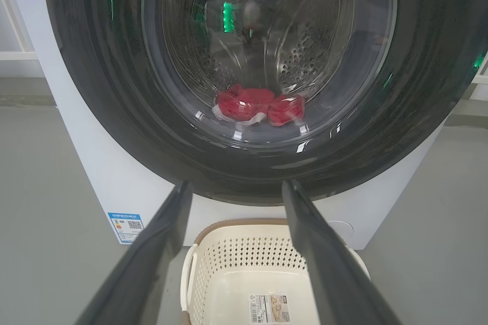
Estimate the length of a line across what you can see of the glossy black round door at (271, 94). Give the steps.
Real size ≈ 47.7 cm
Edge pixels: (80, 94), (463, 94)
Size in the image = 463 - 80 = 383 px
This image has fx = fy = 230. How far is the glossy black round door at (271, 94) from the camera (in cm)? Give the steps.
Distance from the camera = focal length × real size / size in the image = 230 × 47.7 / 383 = 28.6 cm
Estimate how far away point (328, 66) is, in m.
0.359
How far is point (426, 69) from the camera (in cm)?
26.6
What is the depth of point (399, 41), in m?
0.263
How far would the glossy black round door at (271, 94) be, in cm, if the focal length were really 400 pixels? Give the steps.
Distance from the camera = focal length × real size / size in the image = 400 × 47.7 / 383 = 49.8 cm
